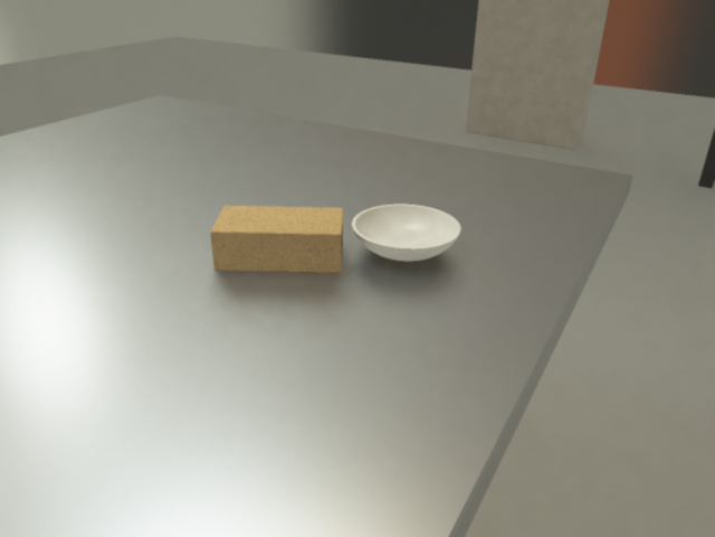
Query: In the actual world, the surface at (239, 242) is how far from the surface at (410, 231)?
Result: 18.4 cm
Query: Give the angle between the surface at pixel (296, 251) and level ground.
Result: 90 degrees
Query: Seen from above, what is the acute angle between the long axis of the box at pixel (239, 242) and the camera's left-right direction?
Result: 0 degrees
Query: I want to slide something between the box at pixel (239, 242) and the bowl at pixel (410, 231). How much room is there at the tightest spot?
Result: 0.9 cm
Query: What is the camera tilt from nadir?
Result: 62 degrees
